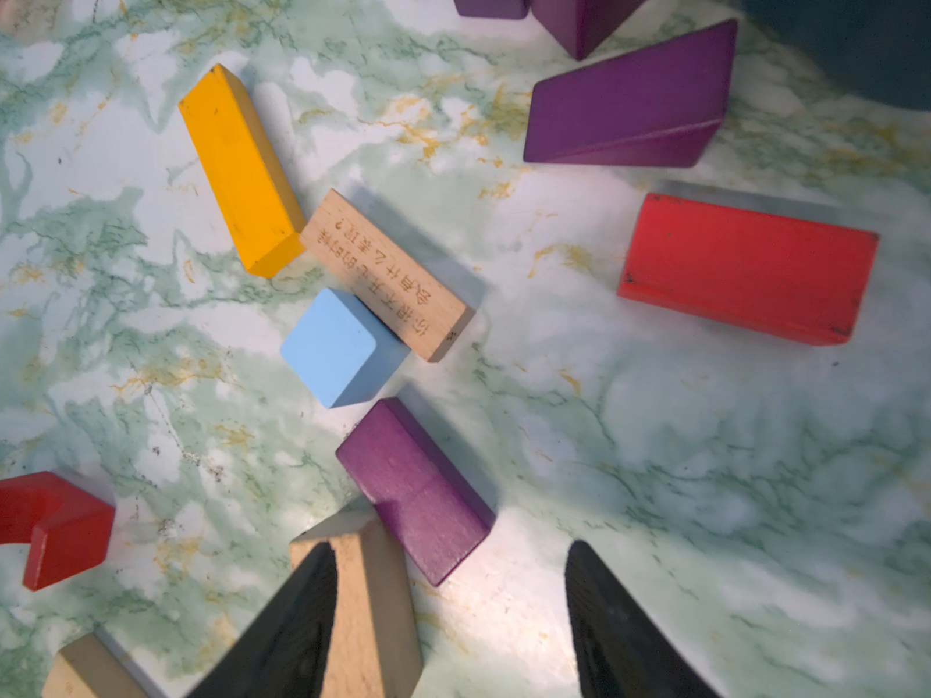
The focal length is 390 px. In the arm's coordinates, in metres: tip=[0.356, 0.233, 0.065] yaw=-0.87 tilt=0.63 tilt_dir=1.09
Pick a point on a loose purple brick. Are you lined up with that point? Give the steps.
Loose purple brick: pixel (415, 490)
Spot straight below the gripper: (476, 509)
Offset right in the picture ≈ -0.022 m
Offset up in the picture ≈ 0.004 m
Picture right, in the arm's axes = (cos(yaw), sin(yaw)) = (cos(-0.87), sin(-0.87)) = (0.645, -0.764)
Picture up, in the arm's axes = (-sin(yaw), cos(yaw)) = (0.764, 0.645)
Move = offset right * picture right + offset up * picture up = -0.022 * (0.645, -0.764) + 0.004 * (0.764, 0.645) = (-0.011, 0.019) m
Target = tip + move = (0.356, 0.233) + (-0.011, 0.019) = (0.345, 0.252) m
Distance to move = sqrt((-0.011)^2 + 0.019^2) = 0.022 m
Lined up (within 0.02 m)? 0.022 >= 0.02, so no
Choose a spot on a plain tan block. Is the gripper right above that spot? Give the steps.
Plain tan block: pixel (373, 579)
Spot straight below the gripper: (476, 509)
Offset right in the picture ≈ -0.035 m
Offset up in the picture ≈ -0.023 m
Picture right, in the arm's axes = (cos(yaw), sin(yaw)) = (cos(-0.87), sin(-0.87)) = (0.645, -0.764)
Picture up, in the arm's axes = (-sin(yaw), cos(yaw)) = (0.764, 0.645)
Move = offset right * picture right + offset up * picture up = -0.035 * (0.645, -0.764) + (-0.023) * (0.764, 0.645) = (-0.040, 0.012) m
Target = tip + move = (0.356, 0.233) + (-0.040, 0.012) = (0.316, 0.245) m
Distance to move = sqrt((-0.040)^2 + 0.012^2) = 0.042 m
Lined up (within 0.02 m)? 0.042 >= 0.02, so no
